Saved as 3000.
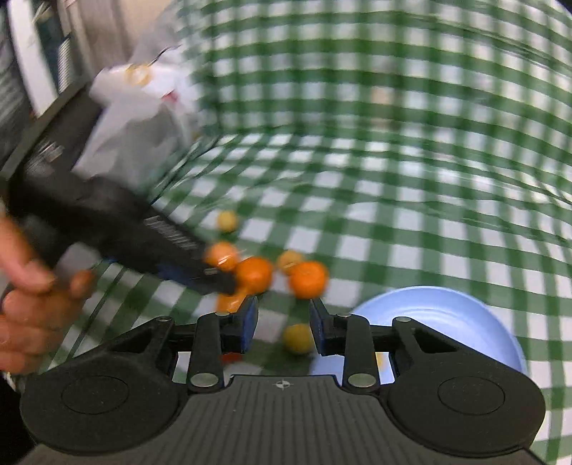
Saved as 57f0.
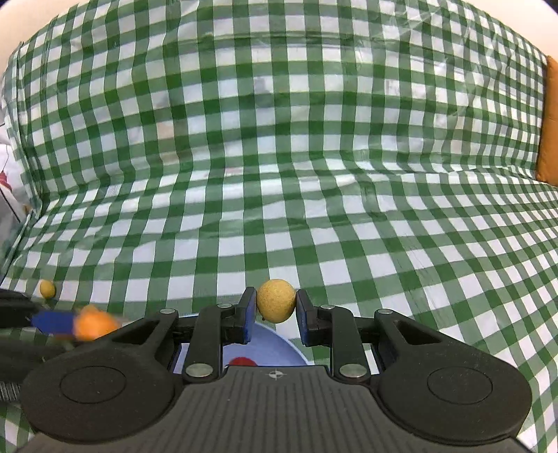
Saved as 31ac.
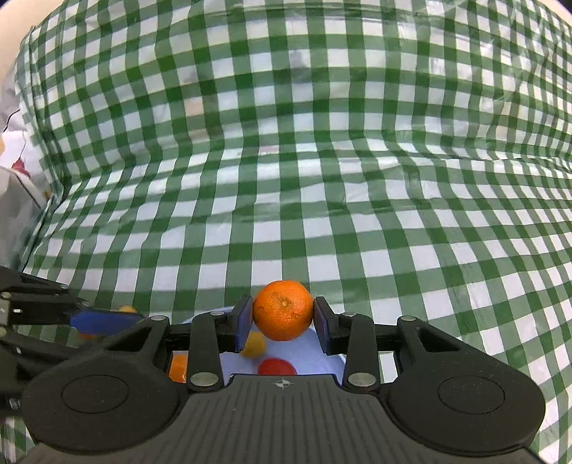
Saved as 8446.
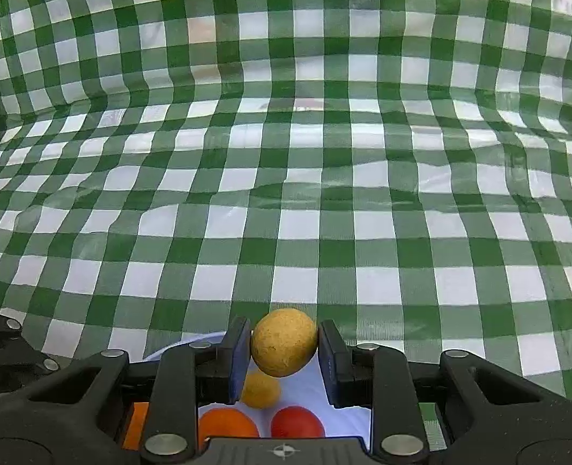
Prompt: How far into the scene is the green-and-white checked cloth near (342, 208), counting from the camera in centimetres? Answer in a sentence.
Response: Measured from the camera, the green-and-white checked cloth near (342, 208) is 33.5 cm away.

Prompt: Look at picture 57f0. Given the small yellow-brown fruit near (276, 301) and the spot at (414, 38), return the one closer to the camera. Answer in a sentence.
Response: Comparing the small yellow-brown fruit near (276, 301) with the spot at (414, 38), the nearer to the camera is the small yellow-brown fruit near (276, 301).

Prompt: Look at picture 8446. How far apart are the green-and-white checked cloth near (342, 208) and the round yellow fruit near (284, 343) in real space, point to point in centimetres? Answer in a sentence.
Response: A string stretched from the green-and-white checked cloth near (342, 208) to the round yellow fruit near (284, 343) would measure 21.7 cm.

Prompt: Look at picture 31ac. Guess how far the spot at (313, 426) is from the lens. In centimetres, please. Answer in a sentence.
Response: The spot at (313, 426) has a depth from the camera of 4.3 cm.

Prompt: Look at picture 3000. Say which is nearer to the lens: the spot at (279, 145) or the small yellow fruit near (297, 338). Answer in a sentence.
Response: From the camera's viewpoint, the closer of the spot at (279, 145) and the small yellow fruit near (297, 338) is the small yellow fruit near (297, 338).

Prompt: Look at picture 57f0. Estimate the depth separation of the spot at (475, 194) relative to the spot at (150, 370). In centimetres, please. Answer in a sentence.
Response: From the camera, the spot at (475, 194) is more distant than the spot at (150, 370) by 36.0 cm.

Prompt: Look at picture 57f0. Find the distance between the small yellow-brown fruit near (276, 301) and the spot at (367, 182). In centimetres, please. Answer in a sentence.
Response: distance from the small yellow-brown fruit near (276, 301) to the spot at (367, 182) is roughly 32.7 cm

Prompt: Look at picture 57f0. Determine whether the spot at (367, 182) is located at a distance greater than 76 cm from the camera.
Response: no

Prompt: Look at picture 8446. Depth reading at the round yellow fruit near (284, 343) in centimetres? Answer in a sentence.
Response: Measured from the camera, the round yellow fruit near (284, 343) is 13.2 cm away.

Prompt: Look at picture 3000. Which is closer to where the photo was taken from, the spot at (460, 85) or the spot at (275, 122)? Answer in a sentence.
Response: When the spot at (460, 85) and the spot at (275, 122) are compared by distance to the camera, the closer is the spot at (460, 85).

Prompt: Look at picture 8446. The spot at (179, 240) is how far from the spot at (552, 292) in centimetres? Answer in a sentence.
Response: The distance separating the spot at (552, 292) and the spot at (179, 240) is roughly 30.9 cm.

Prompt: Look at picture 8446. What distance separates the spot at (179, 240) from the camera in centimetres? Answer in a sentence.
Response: The camera sees the spot at (179, 240) at a depth of 32.4 cm.

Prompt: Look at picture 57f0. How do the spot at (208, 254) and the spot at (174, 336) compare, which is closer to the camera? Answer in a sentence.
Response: Depth-wise, of the spot at (208, 254) and the spot at (174, 336), the nearer is the spot at (174, 336).

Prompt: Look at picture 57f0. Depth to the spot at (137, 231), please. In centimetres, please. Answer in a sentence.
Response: The distance from the camera to the spot at (137, 231) comes out to 35.4 cm.

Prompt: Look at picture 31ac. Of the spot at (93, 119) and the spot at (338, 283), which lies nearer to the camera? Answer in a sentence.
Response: Of the spot at (93, 119) and the spot at (338, 283), nearest the camera position is the spot at (338, 283).

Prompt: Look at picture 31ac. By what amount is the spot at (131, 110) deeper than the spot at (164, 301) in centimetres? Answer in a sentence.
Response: From the camera, the spot at (131, 110) is more distant than the spot at (164, 301) by 10.7 cm.

